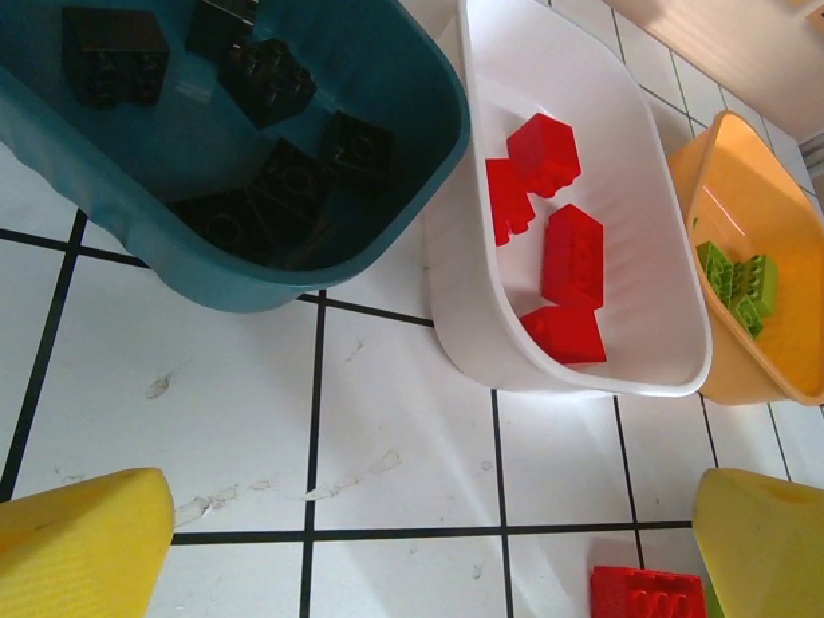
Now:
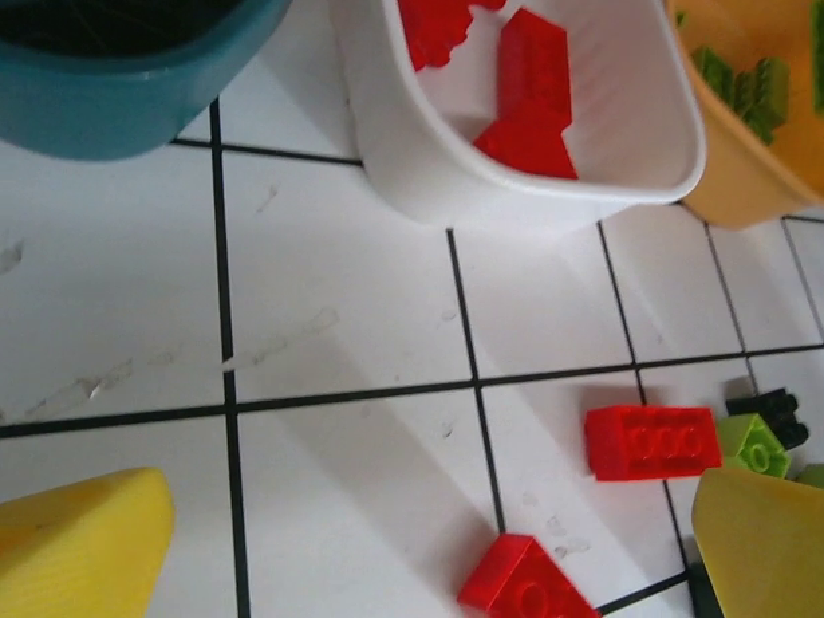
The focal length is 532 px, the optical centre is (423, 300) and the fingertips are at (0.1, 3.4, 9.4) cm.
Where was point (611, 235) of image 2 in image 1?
[623, 403]
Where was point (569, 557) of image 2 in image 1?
out of view
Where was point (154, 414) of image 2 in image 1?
[248, 535]
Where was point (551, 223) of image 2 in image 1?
[578, 394]
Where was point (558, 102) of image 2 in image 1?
[592, 287]
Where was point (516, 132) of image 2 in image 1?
[558, 311]
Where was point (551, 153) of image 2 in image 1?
[585, 334]
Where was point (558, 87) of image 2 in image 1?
[593, 273]
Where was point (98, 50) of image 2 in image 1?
[268, 246]
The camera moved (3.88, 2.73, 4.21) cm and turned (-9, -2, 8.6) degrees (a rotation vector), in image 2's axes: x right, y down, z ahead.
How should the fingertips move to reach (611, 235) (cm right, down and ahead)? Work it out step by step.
Match in image 1: (623, 403)
Lens distortion: small
With the camera's turn undone = (623, 403) rotated by (9, 2, -8.6) degrees = (649, 287)
Parallax in y = 287 - 235 = 52 px
Pixels from centre = 287 - 300 = -13 px
Depth = (focal length · move down - pixels from centre · move ahead) / parallax = (532 · 2.73 - (-13) · 4.21) / 52 = (1452.36 - (-54.73)) / 52 = 1507.09 / 52 = 29.0 cm
Right of the camera = (x - centre x) · depth / focal length = (611 - 423) · 29.0 / 532 = 10.2 cm
Down from the camera = (y - centre y) · depth / focal length = (235 - 300) · 29.0 / 532 = -3.5 cm
Offset = (right, down, depth) - fingertips = (10.2, -3.5, 29.0) - (0.1, 3.4, 9.4) = (10.1, -6.9, 19.6) cm
Would the fingertips close on that exact spot? no
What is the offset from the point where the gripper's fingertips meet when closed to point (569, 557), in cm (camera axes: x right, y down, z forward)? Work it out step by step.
Match in image 1: out of view, so can't triangulate
Depth by eye ≈ 22.1 cm
Right of the camera = (x - centre x) · depth / focal length = (569 - 423) · 22.1 / 532 = 6.1 cm
Down from the camera = (y - centre y) · depth / focal length = (557 - 300) · 22.1 / 532 = 10.7 cm
Offset = (right, down, depth) - fingertips = (6.1, 10.7, 22.1) - (0.1, 3.4, 9.4) = (6.0, 7.3, 12.7) cm
Would the fingertips close on that exact spot? no
